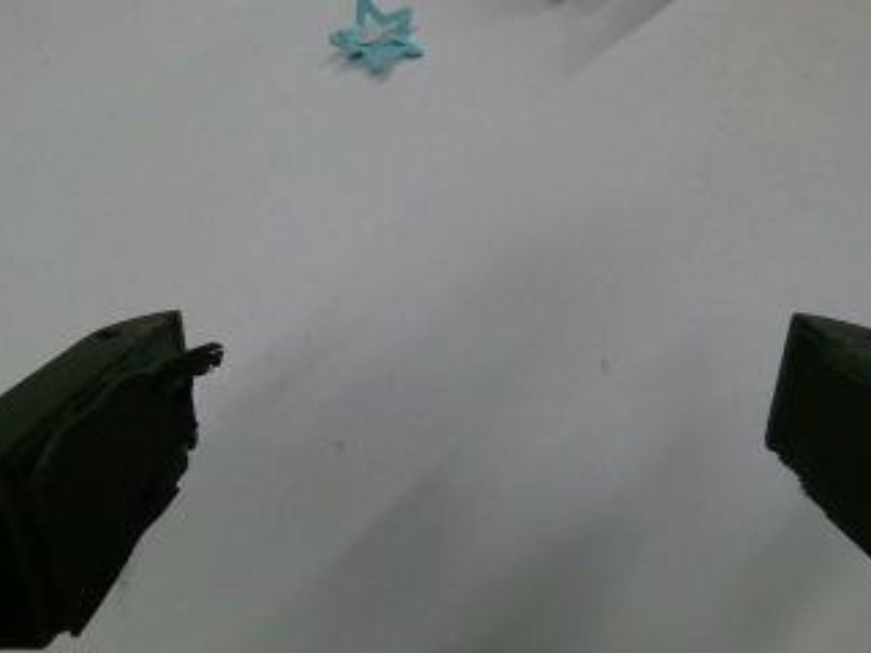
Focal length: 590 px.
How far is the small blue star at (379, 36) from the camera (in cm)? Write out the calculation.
Physical span ~ 2.3 cm
Endpoints: (346, 29), (415, 44)
Span in pixels = sqrt((415 - 346)**2 + (44 - 29)**2) = 71 px
Distance = focal length * physical span / span in pixels = 590 * 2.3 / 71 = 19.1 cm
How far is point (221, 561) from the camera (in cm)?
13.0
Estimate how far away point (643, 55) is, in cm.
18.7
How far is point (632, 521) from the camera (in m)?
0.127
